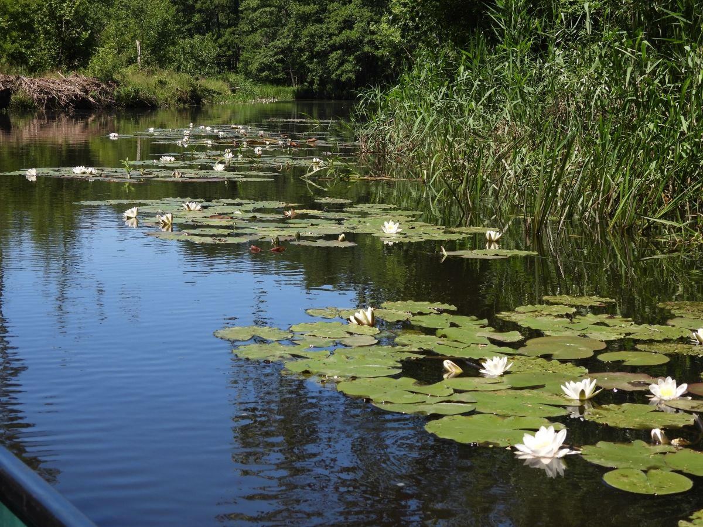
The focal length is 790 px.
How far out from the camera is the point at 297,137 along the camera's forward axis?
13.1 metres

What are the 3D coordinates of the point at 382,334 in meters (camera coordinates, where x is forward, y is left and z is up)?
(2.70, -0.10, -0.24)

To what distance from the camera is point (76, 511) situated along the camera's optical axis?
56cm

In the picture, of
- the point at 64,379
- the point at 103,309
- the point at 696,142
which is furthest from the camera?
the point at 696,142

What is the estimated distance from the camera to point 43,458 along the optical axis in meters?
1.72

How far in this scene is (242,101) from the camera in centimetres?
3466

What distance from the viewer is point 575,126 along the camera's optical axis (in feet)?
15.3

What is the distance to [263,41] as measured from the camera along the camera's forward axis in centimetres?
4809

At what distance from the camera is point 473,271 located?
3848 millimetres

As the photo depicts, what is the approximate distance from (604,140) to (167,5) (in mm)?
36312

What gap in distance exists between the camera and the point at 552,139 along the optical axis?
16.7 feet

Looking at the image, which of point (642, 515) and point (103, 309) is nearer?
point (642, 515)

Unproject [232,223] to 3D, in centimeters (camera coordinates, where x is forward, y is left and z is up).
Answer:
(487, 73, 24)

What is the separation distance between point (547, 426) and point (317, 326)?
1.05 metres

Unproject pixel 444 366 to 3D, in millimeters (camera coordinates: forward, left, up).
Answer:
(2289, -270, -299)

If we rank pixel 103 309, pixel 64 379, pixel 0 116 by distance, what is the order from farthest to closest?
pixel 0 116 > pixel 103 309 > pixel 64 379

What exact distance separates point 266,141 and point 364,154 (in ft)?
5.88

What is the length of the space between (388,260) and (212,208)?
1.72 m

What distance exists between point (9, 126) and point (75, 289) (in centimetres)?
1230

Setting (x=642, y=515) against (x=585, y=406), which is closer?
(x=642, y=515)

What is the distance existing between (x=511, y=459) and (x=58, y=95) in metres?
21.1

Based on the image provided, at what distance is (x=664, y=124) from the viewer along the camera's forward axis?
436 cm

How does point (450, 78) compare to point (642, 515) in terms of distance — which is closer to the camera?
point (642, 515)
